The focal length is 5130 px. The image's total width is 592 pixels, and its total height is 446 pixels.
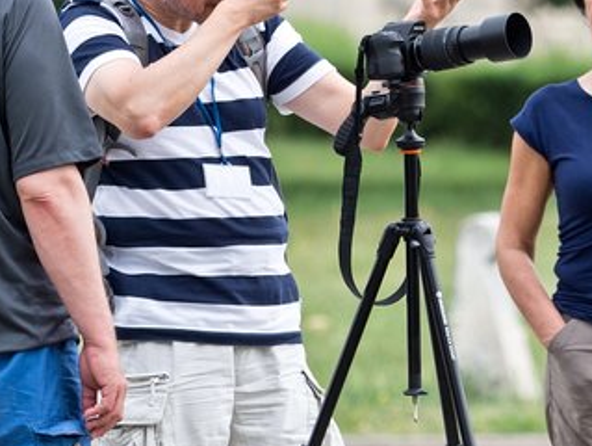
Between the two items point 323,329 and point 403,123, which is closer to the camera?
point 403,123

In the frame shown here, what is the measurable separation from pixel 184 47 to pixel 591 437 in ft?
4.59

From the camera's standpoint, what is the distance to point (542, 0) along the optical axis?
170 ft

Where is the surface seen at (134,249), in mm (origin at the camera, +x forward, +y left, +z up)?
(10358, 326, -54)

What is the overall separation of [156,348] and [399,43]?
79 cm

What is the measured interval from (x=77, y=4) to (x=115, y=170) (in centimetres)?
38

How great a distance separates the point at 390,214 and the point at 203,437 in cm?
3667

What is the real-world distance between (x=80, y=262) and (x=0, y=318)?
0.63 feet

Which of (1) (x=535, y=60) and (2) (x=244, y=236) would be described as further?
(1) (x=535, y=60)

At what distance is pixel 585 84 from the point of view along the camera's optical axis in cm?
1080

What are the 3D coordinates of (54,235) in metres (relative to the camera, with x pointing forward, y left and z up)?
(9.27, 0.44, -0.02)

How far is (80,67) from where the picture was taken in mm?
10235

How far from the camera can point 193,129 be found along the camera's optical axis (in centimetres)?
1030

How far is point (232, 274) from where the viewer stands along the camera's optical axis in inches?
407

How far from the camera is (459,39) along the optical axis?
1005 cm

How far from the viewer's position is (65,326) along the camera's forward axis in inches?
378

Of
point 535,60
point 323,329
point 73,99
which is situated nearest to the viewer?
point 73,99

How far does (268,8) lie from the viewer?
9.75 meters

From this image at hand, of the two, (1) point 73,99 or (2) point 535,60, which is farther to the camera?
(2) point 535,60

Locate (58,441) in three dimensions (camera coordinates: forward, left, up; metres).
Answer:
(9.39, 0.43, -0.40)

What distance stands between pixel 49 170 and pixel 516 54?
4.13ft

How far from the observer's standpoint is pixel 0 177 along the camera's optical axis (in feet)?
30.8

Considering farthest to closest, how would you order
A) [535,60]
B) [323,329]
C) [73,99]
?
[535,60], [323,329], [73,99]
